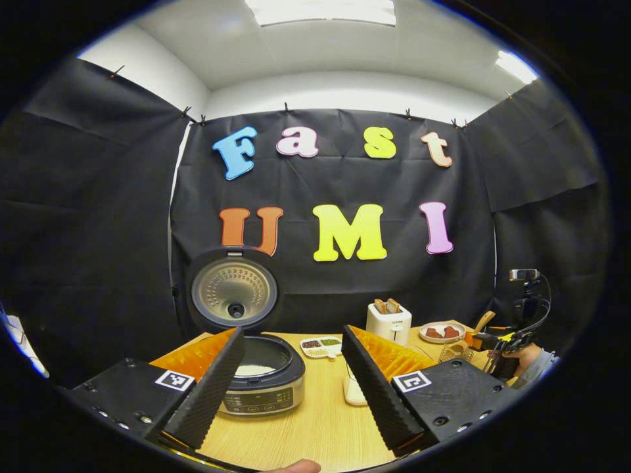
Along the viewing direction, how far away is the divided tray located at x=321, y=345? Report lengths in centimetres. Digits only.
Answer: 64.3
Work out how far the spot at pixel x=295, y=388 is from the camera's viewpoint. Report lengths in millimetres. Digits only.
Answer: 265
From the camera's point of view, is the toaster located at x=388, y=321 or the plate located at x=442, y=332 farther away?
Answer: plate
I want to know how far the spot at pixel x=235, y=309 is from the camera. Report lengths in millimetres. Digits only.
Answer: 437
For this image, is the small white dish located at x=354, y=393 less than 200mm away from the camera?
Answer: No.
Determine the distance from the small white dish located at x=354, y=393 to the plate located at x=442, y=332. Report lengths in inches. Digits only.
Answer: 19.8
